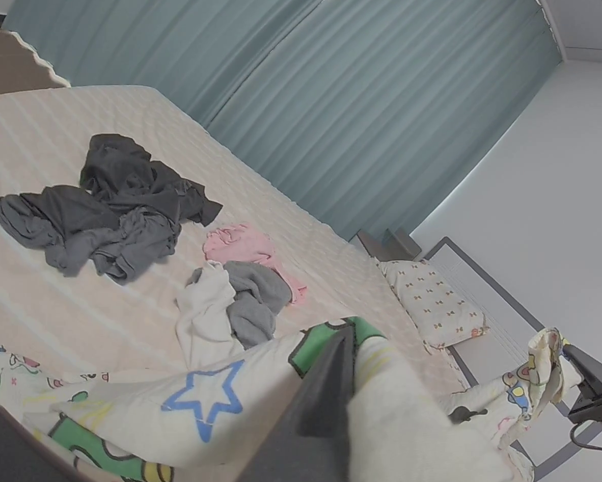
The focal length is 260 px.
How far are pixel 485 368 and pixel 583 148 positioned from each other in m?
1.49

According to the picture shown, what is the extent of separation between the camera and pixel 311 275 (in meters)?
0.94

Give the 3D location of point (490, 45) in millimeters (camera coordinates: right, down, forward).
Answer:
(1310, -1372, 1227)

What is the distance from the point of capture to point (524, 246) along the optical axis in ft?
3.83

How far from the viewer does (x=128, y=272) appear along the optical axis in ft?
1.31

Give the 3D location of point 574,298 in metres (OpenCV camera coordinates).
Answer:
(1.244, 0.343, 0.830)

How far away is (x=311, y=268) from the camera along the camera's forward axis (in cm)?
96.3

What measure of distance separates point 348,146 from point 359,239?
713 mm

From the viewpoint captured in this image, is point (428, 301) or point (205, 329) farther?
point (428, 301)

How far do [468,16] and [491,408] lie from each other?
210.1cm

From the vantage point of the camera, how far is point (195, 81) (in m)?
1.28

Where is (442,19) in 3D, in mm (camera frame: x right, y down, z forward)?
(856, -1404, 1139)

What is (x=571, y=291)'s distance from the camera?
33.55 inches

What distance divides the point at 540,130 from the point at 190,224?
2.26 metres

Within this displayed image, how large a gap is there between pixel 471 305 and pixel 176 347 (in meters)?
1.38

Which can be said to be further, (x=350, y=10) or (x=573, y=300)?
(x=350, y=10)

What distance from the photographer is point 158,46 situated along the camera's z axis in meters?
1.14

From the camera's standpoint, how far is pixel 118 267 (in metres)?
0.40

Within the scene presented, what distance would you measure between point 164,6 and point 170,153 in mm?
1010

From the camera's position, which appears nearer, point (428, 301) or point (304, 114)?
point (428, 301)

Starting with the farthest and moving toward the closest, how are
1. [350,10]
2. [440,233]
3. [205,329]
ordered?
[440,233]
[350,10]
[205,329]

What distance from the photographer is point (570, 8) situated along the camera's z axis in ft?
2.63

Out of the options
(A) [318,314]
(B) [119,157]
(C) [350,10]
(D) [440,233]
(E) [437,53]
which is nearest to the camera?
(B) [119,157]
